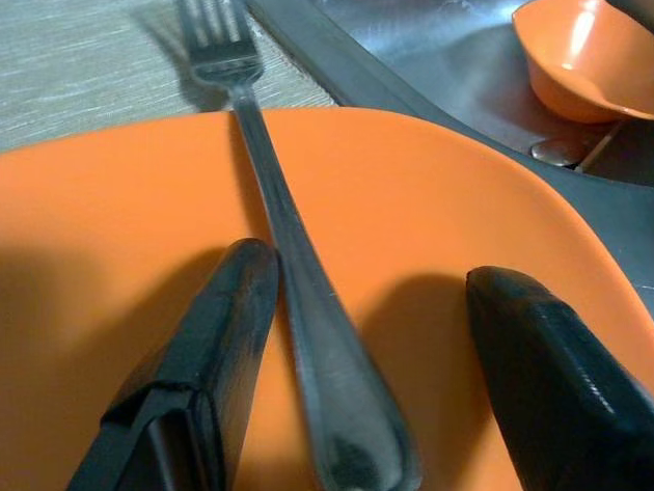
The point at (x=487, y=294) is how far from the camera (mm)? A rough figure will do.
89 millimeters
The point at (x=440, y=112) is how far from the camera (mm)? A rough figure will do.
164 millimeters
The point at (x=246, y=124) is how far from the camera (mm)? A rough figure will do.
134 millimeters
The point at (x=629, y=255) is how far from the camera (mm)? A rough figure will do.
127 millimeters
The point at (x=291, y=448) is how far from the camera (mm)? A rough figure will do.
85 millimeters
The point at (x=109, y=85) is how far from the camera (mm)? A rough figure will do.
165 millimeters
What's the camera's distance to the point at (x=408, y=414) (mm)? A rough figure will do.
90 millimeters
